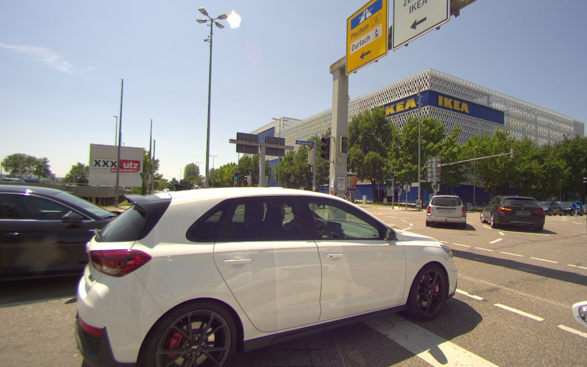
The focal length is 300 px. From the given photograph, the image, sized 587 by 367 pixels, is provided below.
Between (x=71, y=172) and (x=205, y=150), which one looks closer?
(x=205, y=150)

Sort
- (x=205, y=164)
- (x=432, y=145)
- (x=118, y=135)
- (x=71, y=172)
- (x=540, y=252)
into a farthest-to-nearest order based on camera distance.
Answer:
(x=432, y=145)
(x=118, y=135)
(x=71, y=172)
(x=205, y=164)
(x=540, y=252)

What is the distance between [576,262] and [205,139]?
21.0 metres

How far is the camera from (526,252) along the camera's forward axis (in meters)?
7.26

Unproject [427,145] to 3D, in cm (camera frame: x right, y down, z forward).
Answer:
(2147, -630, 4893)

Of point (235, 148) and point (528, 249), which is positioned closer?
point (528, 249)

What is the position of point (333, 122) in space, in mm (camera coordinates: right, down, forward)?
(1323, -2123, 10533)

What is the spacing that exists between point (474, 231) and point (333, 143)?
21.1 feet

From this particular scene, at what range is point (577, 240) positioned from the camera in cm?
952

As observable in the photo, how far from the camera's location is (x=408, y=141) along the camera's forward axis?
172 ft

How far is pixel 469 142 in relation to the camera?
179 ft

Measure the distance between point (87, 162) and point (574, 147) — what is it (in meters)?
89.1

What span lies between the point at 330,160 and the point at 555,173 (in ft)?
213

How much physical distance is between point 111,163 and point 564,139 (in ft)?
291

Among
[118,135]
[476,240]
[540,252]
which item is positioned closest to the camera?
[540,252]

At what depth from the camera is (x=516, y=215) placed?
12.5 metres

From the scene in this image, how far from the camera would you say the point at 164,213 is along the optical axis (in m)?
2.27

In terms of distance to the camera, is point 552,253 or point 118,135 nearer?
point 552,253

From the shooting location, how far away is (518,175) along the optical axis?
4745cm

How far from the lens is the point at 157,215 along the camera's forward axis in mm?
2271

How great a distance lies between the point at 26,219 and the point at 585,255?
437 inches

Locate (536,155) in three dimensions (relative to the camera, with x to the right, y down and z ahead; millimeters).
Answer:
(44535, -5372, 55734)

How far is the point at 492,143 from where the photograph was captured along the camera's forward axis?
5004 cm
